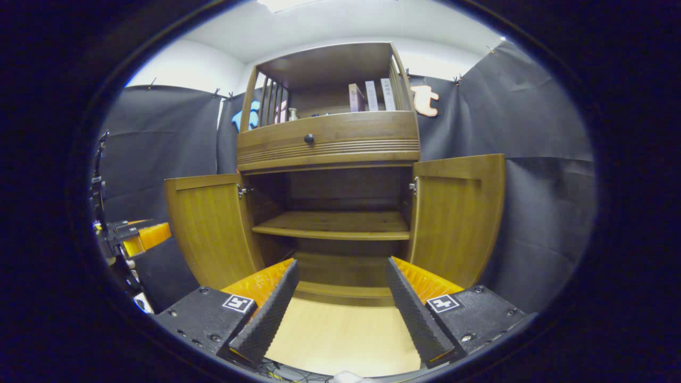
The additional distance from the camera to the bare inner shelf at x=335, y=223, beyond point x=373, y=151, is 167 mm.
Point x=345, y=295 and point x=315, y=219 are 348 mm apart.
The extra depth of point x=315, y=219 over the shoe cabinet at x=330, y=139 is 199 mm.
